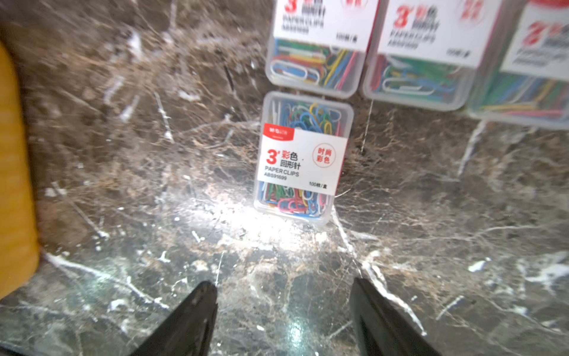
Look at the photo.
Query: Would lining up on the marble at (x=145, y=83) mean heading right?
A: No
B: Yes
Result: A
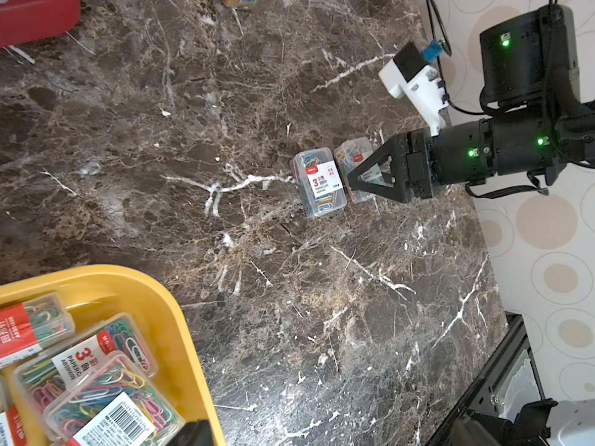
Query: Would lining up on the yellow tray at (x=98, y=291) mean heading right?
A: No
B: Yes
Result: A
